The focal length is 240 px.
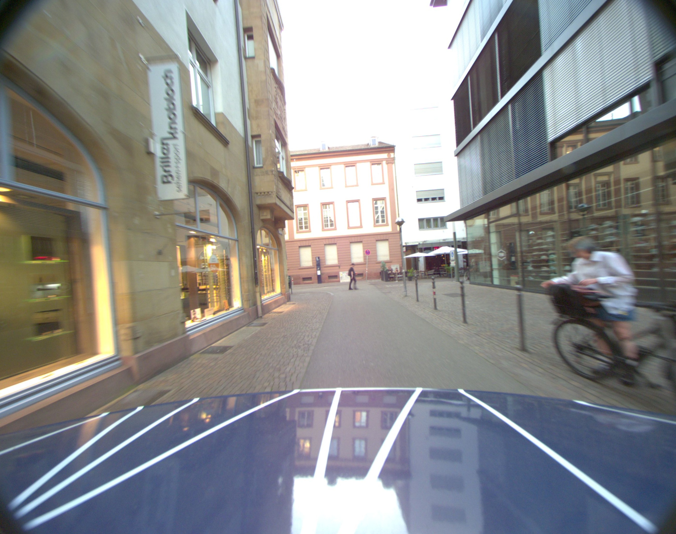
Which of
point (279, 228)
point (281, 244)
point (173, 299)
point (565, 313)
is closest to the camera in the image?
point (565, 313)

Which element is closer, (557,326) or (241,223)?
(557,326)

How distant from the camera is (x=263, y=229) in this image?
9.08 meters

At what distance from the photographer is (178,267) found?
5253 millimetres

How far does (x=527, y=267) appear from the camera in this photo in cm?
2428

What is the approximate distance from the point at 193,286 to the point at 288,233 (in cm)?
2011

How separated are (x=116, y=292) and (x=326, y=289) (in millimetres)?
15454

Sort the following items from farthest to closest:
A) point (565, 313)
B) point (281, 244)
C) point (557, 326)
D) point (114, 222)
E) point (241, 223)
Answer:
point (281, 244)
point (241, 223)
point (114, 222)
point (557, 326)
point (565, 313)

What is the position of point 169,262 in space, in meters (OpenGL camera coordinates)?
(-2.96, 0.13, -4.13)

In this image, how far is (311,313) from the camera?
354 inches

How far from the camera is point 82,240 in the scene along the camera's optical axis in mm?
3222

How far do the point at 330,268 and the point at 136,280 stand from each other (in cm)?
2164

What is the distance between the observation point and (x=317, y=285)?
2410 centimetres

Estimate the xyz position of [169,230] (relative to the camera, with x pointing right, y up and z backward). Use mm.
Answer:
(-3023, 702, -4229)

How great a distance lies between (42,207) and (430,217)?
25823 millimetres

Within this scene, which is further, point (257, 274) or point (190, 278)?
point (257, 274)

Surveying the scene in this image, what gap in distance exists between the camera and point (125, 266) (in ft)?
10.9

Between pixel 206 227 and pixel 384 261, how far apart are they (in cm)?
1884

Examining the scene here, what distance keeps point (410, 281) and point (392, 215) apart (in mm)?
7780

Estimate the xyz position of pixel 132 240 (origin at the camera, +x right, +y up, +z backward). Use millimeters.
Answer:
(-3015, 422, -3461)

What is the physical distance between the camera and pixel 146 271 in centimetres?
365

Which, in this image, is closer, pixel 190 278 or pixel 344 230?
pixel 190 278

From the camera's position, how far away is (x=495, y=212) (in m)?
11.4
